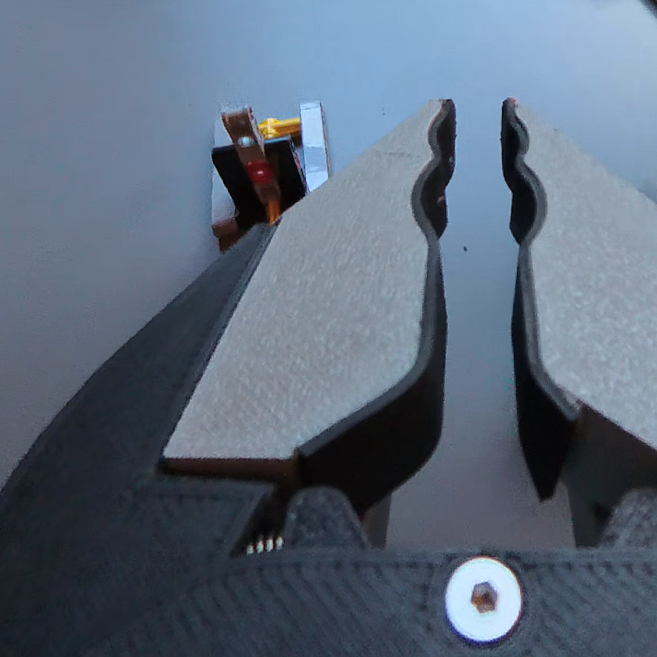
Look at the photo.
Distance of the surface at (3, 231) from the lens? I need it in inches. Tell me briefly. The surface at (3, 231) sits 9.8 in from the camera.
Could you estimate how far the surface at (256, 46) is from the camera? I need it in inches. Tell me briefly. The scene depth at the surface at (256, 46) is 10.7 in.
Seen from the camera, which is farther off, the surface at (655, 36) or the surface at (203, 455)? Use a full sentence. For the surface at (655, 36) versus the surface at (203, 455), the deeper object is the surface at (655, 36).
How far away does the surface at (539, 57) sit from the point where this was shot? I need it in inches. Use a full sentence. The surface at (539, 57) has a depth from the camera of 9.3 in.
Which is at a greater distance from the camera, the surface at (286, 429) or the surface at (502, 656)? Use a full sentence. Depth comparison of the surface at (286, 429) and the surface at (502, 656): the farther is the surface at (286, 429).
